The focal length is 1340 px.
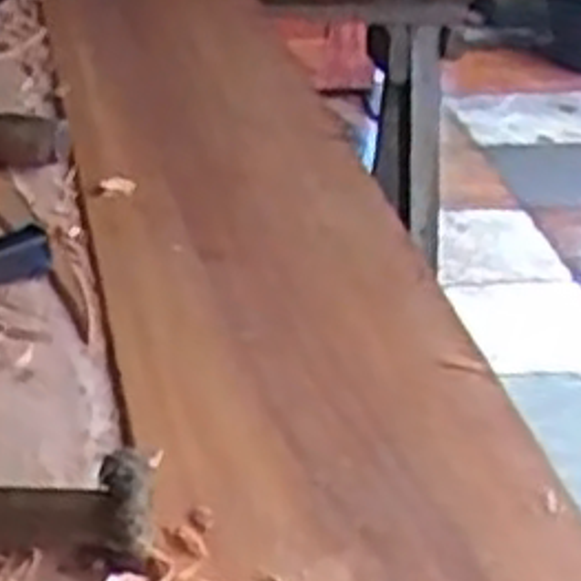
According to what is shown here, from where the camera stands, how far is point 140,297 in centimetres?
70.0

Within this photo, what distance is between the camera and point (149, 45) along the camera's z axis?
1.001 m

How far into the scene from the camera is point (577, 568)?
540 millimetres

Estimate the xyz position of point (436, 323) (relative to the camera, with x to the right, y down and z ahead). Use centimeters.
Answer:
(7.3, 1.7, 69.0)

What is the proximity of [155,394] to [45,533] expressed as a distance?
114 millimetres

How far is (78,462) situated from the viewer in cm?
58.3

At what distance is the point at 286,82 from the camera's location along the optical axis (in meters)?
0.975

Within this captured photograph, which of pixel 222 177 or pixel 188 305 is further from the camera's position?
pixel 222 177

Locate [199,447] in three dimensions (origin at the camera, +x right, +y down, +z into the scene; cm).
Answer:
(-3.9, 6.8, 57.9)

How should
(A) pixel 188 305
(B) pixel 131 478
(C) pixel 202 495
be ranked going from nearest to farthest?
(B) pixel 131 478
(C) pixel 202 495
(A) pixel 188 305

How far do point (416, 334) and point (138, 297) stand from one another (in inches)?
5.74

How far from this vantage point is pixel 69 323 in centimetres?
67.7

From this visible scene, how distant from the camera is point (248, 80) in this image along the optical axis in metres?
0.960

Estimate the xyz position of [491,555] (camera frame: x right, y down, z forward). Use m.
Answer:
(0.080, 0.106, 0.544)

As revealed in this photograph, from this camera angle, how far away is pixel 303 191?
81.8cm

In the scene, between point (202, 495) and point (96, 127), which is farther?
point (96, 127)

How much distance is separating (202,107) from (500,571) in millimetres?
495

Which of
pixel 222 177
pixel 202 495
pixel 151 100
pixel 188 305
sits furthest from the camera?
pixel 151 100

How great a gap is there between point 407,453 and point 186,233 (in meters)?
0.216

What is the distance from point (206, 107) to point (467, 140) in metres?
1.930

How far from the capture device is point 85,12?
40.92 inches

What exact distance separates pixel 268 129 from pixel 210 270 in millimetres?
219

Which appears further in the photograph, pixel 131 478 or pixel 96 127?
pixel 96 127
